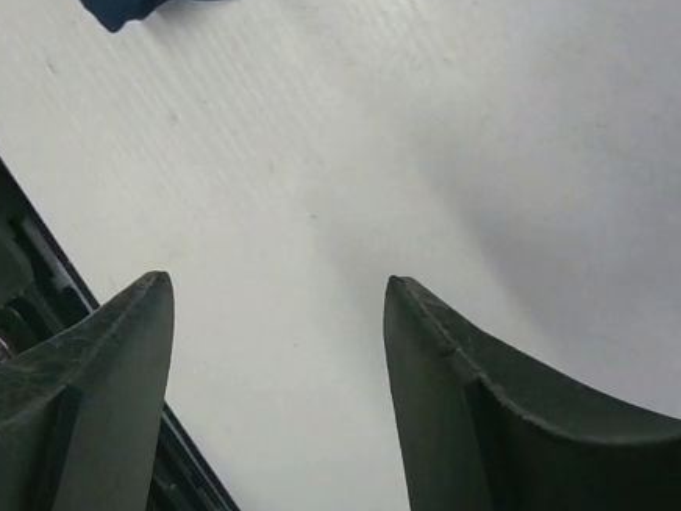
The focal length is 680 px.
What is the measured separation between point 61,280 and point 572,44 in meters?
0.241

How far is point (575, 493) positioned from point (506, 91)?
159 millimetres

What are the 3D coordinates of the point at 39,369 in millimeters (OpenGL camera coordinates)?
(-41, -15, -90)

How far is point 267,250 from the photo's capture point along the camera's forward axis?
0.253m

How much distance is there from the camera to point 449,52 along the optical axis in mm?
197

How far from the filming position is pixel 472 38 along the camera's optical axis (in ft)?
0.634

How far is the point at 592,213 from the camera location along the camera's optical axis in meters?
0.203

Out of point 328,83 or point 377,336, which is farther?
point 377,336

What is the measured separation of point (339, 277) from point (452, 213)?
0.049m

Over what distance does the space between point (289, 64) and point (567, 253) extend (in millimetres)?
105

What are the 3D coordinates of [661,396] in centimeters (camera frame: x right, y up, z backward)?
(9.9, -4.3, -22.0)

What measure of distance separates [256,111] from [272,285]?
67mm

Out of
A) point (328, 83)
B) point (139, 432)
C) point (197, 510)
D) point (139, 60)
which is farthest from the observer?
point (197, 510)

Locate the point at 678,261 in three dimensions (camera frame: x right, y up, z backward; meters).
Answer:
(0.096, -0.001, -0.200)

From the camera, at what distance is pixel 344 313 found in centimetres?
25.2

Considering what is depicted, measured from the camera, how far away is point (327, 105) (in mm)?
218

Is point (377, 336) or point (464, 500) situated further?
point (377, 336)

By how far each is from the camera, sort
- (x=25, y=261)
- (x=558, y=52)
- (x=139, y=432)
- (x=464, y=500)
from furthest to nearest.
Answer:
(x=25, y=261), (x=558, y=52), (x=139, y=432), (x=464, y=500)

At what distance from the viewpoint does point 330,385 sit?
269 millimetres

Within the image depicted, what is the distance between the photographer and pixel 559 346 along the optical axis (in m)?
0.225

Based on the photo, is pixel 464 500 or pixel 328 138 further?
pixel 328 138

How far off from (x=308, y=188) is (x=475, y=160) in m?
0.058

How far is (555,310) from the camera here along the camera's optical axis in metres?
0.220
